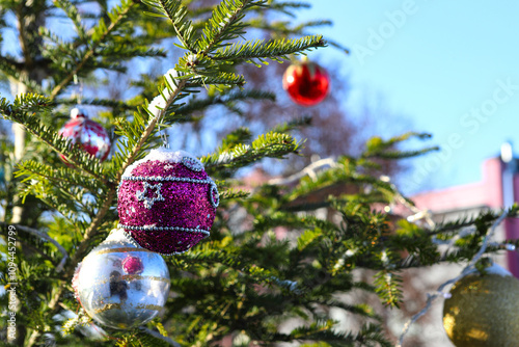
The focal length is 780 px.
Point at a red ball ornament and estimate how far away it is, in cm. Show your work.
Location: (86, 134)
Opposite edges: (69, 121), (107, 154)
Apparent span = √((107 - 69)² + (154 - 121)²) = 50 px
Real span ≈ 5.5 cm
Distance = focal length · real span / apparent span = 780 · 5.5 / 50 = 85.8 cm
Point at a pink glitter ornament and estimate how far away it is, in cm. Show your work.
Location: (167, 202)
Opposite edges: (162, 149), (172, 254)
Apparent span = √((172 - 162)² + (254 - 149)²) = 105 px
Real span ≈ 8.3 cm
Distance = focal length · real span / apparent span = 780 · 8.3 / 105 = 61.7 cm
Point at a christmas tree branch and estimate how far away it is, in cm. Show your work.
Location: (268, 49)
Opposite edges: (212, 56), (325, 43)
Apparent span = √((325 - 212)² + (56 - 43)²) = 114 px
Real span ≈ 8.7 cm
Distance = focal length · real span / apparent span = 780 · 8.7 / 114 = 59.5 cm
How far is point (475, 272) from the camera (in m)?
0.857
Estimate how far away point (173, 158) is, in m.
0.622
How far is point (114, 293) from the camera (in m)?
0.653
